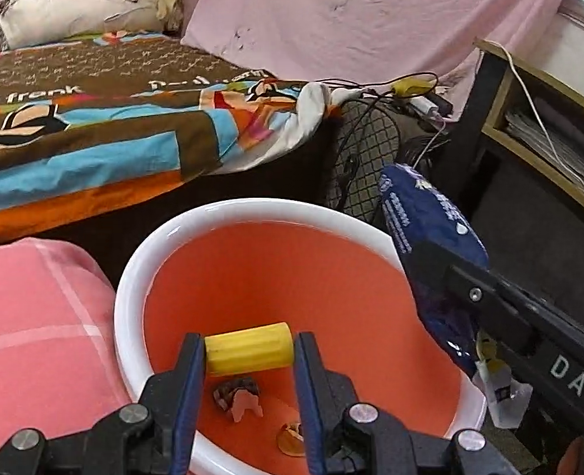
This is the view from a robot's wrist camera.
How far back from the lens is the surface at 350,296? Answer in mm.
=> 358 mm
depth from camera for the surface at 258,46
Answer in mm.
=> 1253 mm
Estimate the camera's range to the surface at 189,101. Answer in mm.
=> 726 mm
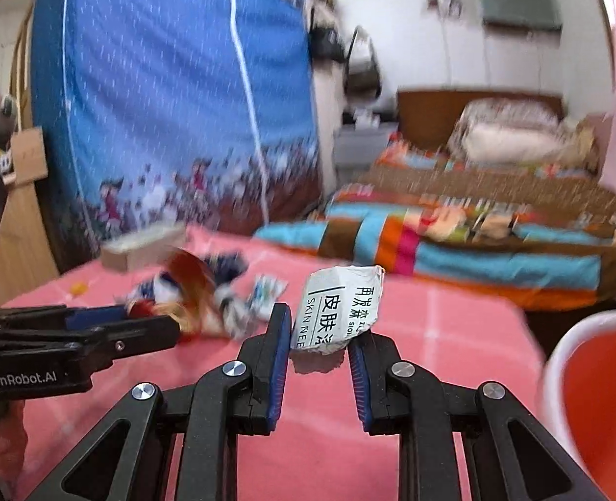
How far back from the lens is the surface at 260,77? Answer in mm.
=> 1215 mm
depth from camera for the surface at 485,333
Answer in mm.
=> 221 mm
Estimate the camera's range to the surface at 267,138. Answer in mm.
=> 1300 mm
